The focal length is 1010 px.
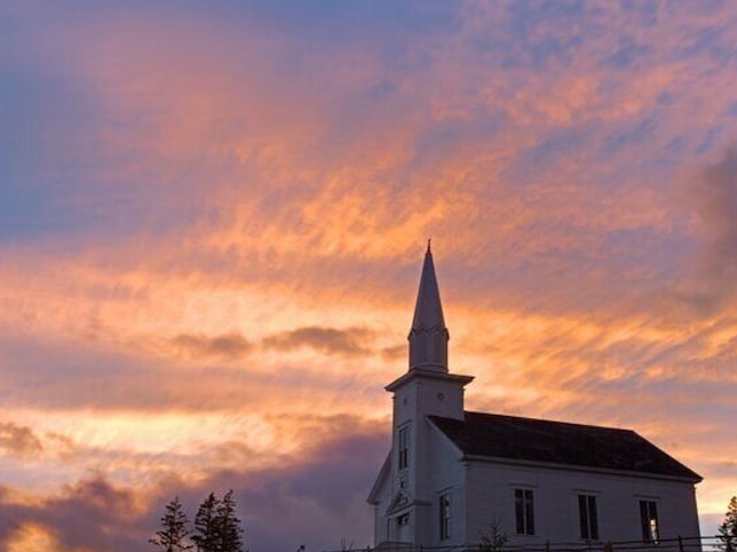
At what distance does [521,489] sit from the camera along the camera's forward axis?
5708 centimetres

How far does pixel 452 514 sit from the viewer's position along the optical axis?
5708 cm

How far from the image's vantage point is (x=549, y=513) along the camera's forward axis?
57.2 meters

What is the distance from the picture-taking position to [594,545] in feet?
188

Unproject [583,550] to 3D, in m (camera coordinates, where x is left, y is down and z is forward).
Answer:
(-11.92, 15.27, 56.62)

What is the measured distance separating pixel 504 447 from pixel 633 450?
10112mm

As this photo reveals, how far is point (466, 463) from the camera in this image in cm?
5640

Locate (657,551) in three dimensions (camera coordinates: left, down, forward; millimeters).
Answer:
(-16196, 15474, 57240)

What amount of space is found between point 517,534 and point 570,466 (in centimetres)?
531

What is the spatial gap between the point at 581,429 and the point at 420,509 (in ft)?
42.4

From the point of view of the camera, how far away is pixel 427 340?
63.9 meters

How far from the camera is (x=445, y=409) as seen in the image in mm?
62109

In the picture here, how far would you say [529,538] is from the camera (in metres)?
56.2

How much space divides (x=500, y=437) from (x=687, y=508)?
1202cm

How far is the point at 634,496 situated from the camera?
2351 inches

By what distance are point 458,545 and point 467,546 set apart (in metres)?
0.81

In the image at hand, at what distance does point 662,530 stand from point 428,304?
19418mm

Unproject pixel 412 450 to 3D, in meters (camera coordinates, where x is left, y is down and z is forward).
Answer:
(-2.67, 10.62, 61.36)
